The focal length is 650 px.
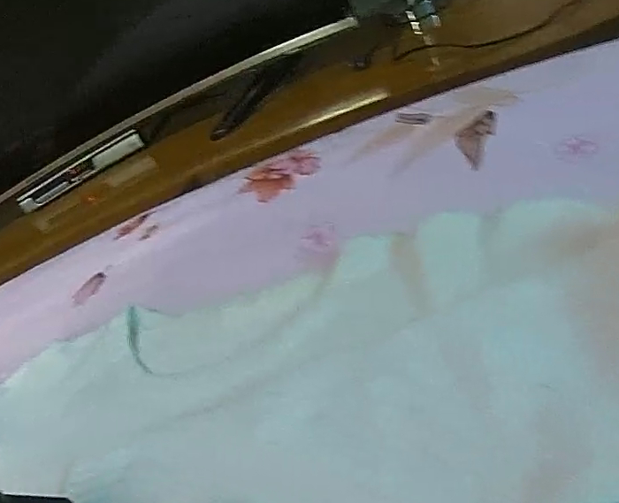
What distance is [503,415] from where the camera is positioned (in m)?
0.22

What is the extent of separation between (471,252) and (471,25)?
25.58 inches

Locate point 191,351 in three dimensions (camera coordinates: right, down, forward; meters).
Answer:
(-0.065, 0.052, 0.352)

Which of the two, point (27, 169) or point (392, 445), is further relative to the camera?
point (27, 169)

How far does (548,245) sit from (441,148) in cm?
13.8

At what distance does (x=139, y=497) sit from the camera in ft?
0.90

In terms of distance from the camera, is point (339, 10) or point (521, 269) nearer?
point (521, 269)

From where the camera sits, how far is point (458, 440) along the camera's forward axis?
22.2 centimetres

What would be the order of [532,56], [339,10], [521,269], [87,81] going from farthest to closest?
[87,81] → [339,10] → [532,56] → [521,269]

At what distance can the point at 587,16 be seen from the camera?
733 mm

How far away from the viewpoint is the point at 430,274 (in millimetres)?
308

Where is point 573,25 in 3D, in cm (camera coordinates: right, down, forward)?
(30.5, -28.8, 72.5)

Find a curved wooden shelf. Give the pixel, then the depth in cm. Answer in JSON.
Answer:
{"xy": [525, 14], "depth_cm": 81.7}

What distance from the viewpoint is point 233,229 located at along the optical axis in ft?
1.49

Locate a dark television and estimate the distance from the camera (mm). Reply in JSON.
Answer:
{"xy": [21, 5], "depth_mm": 921}

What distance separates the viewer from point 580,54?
0.45 metres

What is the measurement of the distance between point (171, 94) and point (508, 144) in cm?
71.9

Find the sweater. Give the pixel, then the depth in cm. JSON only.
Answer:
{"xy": [401, 394], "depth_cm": 25.3}

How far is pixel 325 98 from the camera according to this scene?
85.0 cm

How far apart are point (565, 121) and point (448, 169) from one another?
78mm
